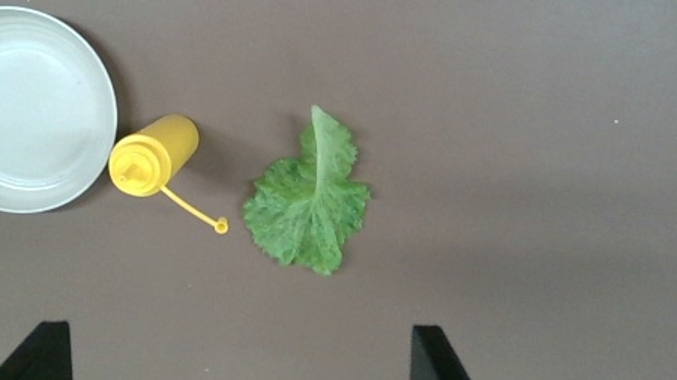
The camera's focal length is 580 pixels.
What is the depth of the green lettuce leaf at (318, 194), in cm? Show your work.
Real size ≈ 14.0 cm
Edge pixels: (272, 257), (354, 146)
Size in pixels = √((354 - 272)² + (257 - 146)²) = 138 px
Distance from the camera = focal length × real size / size in pixels = 580 × 14.0 / 138 = 58.8 cm
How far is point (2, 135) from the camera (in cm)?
57.5
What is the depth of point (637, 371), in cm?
60.0
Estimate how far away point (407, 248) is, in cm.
58.7
